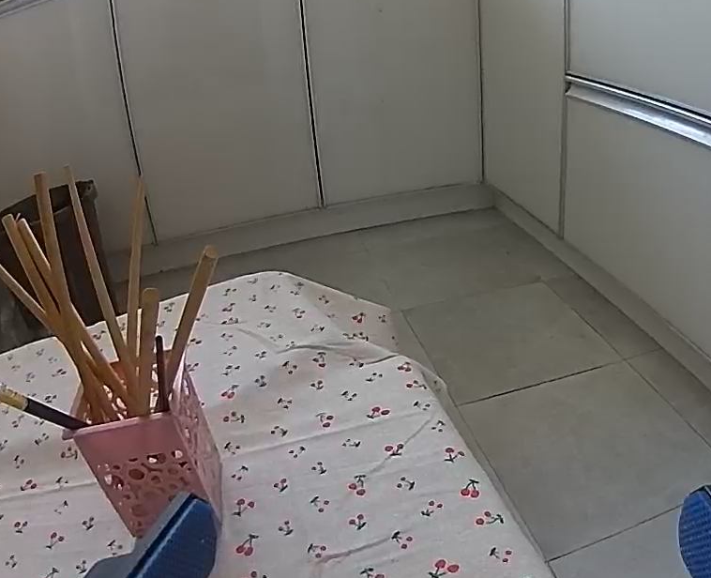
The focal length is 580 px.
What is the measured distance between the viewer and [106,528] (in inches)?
14.34

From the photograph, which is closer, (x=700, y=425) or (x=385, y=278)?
(x=700, y=425)

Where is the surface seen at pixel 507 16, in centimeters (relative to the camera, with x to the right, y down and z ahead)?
(29.5, -57.3, 108.0)

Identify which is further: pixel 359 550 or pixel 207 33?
pixel 207 33

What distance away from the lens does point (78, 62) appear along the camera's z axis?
3.538 ft

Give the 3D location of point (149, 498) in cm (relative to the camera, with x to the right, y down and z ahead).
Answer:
(-13.7, 13.0, 34.0)

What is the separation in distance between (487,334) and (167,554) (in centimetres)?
92.6

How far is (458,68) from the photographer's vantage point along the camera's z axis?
1.262 m

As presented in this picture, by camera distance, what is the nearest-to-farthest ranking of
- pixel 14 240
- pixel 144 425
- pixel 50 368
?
pixel 144 425 → pixel 14 240 → pixel 50 368

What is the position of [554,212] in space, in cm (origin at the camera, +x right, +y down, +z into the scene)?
(38.6, -15.5, 108.2)

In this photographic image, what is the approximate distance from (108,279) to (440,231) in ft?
2.511

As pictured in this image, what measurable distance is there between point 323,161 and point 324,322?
0.828m

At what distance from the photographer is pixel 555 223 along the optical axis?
3.578ft

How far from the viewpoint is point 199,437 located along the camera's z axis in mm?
364

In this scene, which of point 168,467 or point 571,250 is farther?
point 571,250

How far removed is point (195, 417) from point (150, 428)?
0.059 meters

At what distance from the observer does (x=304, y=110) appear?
4.082 ft

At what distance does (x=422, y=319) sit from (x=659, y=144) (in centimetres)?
51.9

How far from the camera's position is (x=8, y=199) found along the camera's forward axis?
1164 millimetres

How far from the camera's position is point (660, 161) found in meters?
0.725

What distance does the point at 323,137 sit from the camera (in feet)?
4.209

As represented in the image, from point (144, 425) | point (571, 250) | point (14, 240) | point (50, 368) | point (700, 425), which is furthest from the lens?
point (571, 250)

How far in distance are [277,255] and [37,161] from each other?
0.622m
